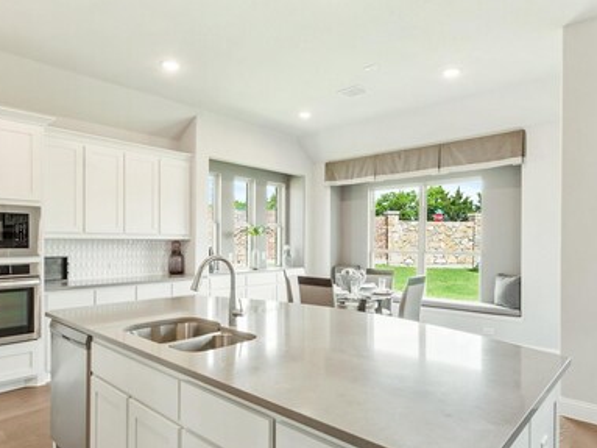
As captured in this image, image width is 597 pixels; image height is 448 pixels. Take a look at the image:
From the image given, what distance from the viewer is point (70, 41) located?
350 cm

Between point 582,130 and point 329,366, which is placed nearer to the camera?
point 329,366

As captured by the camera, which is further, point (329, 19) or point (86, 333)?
point (329, 19)

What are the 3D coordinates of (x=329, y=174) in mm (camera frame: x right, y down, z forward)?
(493, -770, 6688)

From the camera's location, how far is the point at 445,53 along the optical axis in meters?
3.70

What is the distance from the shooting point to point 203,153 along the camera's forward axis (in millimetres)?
5334

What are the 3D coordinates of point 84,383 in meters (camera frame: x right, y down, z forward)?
(-1.08, 0.81, 2.11)

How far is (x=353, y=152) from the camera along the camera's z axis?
6274mm

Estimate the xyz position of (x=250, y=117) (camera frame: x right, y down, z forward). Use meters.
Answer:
(-0.63, -1.38, 5.64)

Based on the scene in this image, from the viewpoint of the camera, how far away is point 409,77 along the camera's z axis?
4.22 metres

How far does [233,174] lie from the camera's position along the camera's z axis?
6221 mm

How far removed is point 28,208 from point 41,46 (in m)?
1.36

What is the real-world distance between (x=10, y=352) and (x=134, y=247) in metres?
1.78

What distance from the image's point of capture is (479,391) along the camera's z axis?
1205 millimetres

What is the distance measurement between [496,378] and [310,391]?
601 millimetres

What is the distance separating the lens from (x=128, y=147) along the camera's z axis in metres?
4.70

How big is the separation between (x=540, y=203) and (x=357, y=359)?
4.08m

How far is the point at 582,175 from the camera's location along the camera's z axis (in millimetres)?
3105

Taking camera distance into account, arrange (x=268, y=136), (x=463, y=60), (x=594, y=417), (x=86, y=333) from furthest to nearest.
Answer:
(x=268, y=136) > (x=463, y=60) > (x=594, y=417) > (x=86, y=333)

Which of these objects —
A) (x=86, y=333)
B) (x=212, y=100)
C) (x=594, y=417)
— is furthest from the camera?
(x=212, y=100)

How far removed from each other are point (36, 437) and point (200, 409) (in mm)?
2109

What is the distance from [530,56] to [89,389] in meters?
4.19

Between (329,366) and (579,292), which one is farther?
(579,292)
